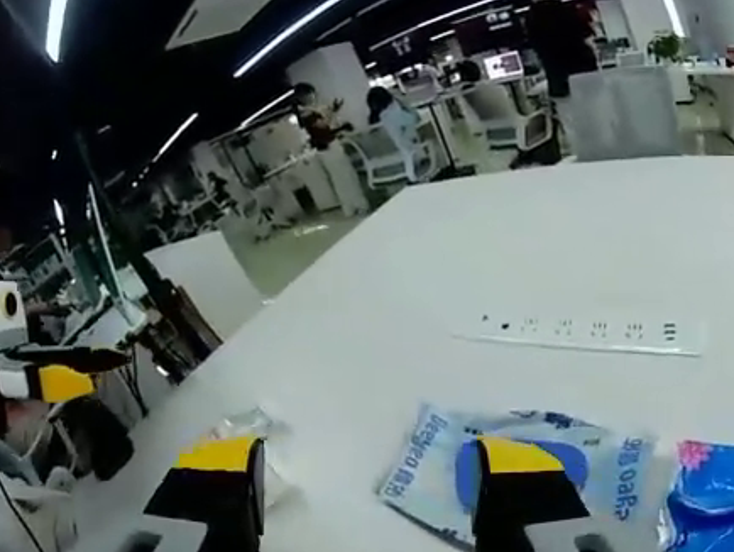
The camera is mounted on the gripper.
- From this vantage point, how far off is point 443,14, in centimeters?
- From the lens, point 443,14 is about 420.4 cm away.
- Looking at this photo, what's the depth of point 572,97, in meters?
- In camera coordinates, point 572,97 has a depth of 1.128 m.
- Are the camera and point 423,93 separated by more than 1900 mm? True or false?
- True
